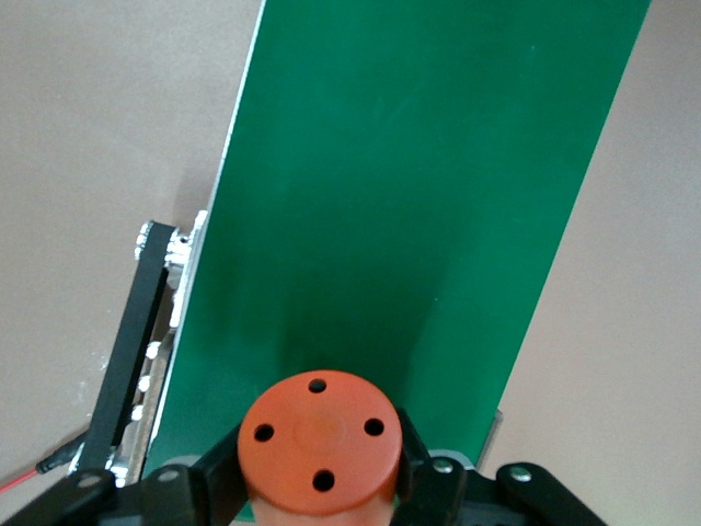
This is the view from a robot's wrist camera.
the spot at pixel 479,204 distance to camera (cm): 18
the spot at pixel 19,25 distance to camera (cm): 19
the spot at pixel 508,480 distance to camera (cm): 10
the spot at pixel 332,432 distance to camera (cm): 12
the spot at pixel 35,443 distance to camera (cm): 23
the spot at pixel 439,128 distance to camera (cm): 17
